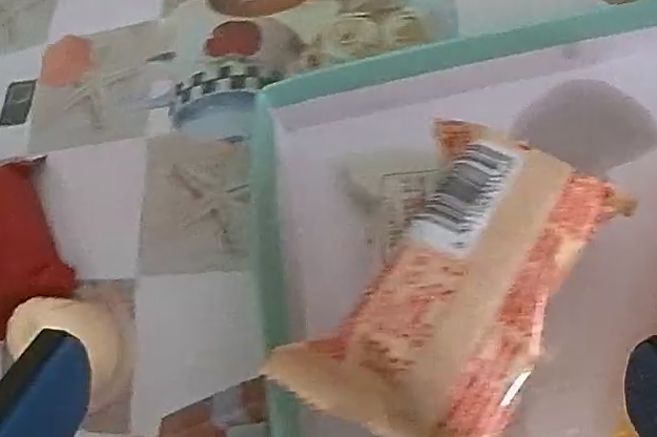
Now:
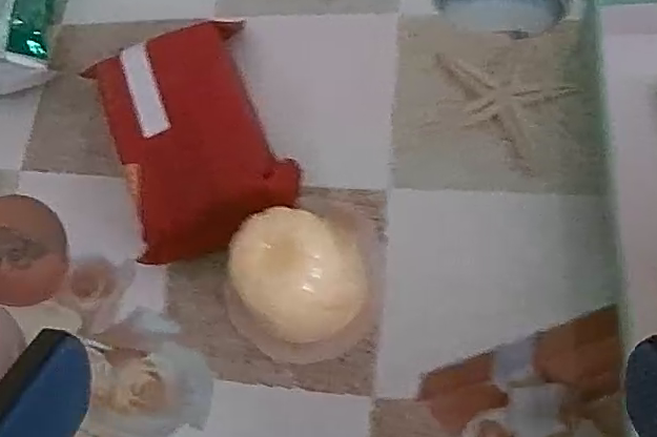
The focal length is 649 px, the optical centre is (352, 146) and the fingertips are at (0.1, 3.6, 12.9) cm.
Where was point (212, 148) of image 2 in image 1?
[6, 258]
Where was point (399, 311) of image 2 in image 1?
[145, 370]
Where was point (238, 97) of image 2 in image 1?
[33, 217]
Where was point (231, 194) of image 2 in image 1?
[17, 291]
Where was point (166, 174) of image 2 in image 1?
out of view
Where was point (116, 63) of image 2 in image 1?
out of view
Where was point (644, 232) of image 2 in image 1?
[319, 294]
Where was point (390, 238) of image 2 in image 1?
[138, 315]
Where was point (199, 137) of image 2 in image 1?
out of view
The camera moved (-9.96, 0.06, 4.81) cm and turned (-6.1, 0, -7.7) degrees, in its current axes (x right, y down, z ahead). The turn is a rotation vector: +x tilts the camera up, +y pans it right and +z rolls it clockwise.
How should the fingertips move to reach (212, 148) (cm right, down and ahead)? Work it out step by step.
Match in image 1: (6, 258)
Lens distortion: too large to triangulate
Estimated depth ≈ 18.0 cm
Right of the camera = (x − centre x) × depth ÷ focal length = (212 − 352) × 18.0 ÷ 649 = -3.9 cm
Down from the camera = (y − centre y) × depth ÷ focal length = (148 − 146) × 18.0 ÷ 649 = 0.1 cm
From the fingertips = (right, down, depth) − fingertips = (-3.9, 0.1, 18.0) − (0.1, 3.6, 12.9) = (-4.0, -3.5, 5.1) cm
Would the fingertips close on that exact spot? no
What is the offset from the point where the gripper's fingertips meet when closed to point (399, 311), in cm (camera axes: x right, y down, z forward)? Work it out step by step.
Match in image 1: (145, 370)
Lens distortion: too large to triangulate
Estimated depth ≈ 18.1 cm
Right of the camera = (x − centre x) × depth ÷ focal length = (399 − 352) × 18.1 ÷ 649 = 1.3 cm
Down from the camera = (y − centre y) × depth ÷ focal length = (311 − 146) × 18.1 ÷ 649 = 4.6 cm
From the fingertips = (right, down, depth) − fingertips = (1.3, 4.6, 18.1) − (0.1, 3.6, 12.9) = (1.2, 1.0, 5.2) cm
Would the fingertips close on that exact spot? no
